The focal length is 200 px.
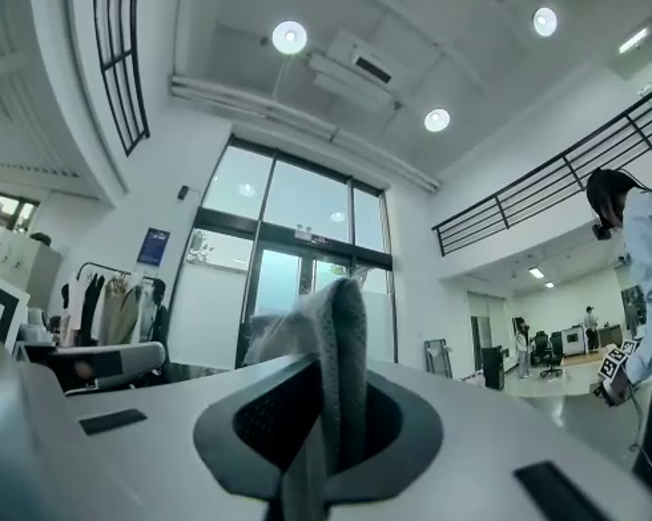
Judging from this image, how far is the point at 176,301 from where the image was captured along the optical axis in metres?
2.150

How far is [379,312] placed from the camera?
3.395 meters

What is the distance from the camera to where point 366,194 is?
4.284m

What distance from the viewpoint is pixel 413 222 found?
412.9 centimetres

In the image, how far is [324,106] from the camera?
3629 millimetres

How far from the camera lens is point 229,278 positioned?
253.8 cm

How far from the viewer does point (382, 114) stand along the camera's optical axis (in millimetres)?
3731

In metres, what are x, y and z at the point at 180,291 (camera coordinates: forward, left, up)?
(2.204, 1.824, -0.402)

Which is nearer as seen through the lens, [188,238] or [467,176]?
[188,238]

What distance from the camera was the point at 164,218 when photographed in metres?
2.105

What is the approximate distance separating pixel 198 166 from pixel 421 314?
4.409 metres

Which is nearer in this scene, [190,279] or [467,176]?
[190,279]

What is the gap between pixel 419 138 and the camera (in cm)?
409.5

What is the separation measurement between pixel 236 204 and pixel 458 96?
4901 mm

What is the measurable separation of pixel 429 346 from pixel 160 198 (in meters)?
4.724

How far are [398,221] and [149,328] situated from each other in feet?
13.935

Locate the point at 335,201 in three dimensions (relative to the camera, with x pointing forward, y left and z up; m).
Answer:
(3.795, -0.194, 1.140)

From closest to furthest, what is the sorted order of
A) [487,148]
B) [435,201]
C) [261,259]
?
[261,259] → [487,148] → [435,201]

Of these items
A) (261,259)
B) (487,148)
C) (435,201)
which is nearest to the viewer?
(261,259)

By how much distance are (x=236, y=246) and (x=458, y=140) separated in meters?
5.265

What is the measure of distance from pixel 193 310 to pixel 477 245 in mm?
4807

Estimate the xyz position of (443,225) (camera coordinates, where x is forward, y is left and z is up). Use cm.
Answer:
(418.0, -267.2, 78.9)

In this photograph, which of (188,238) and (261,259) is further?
(261,259)
